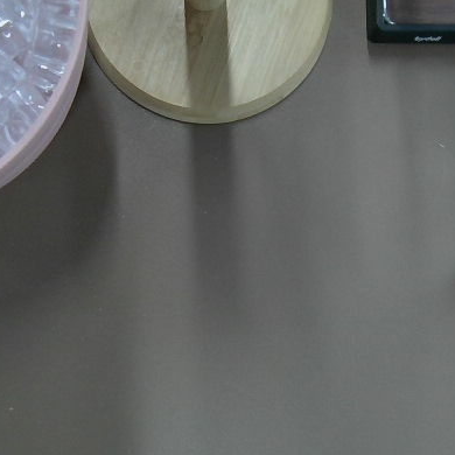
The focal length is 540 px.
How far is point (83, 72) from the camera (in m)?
0.32
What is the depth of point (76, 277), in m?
0.32
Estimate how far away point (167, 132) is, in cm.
32.4
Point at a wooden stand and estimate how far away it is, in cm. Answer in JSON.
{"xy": [214, 56], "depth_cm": 31.8}
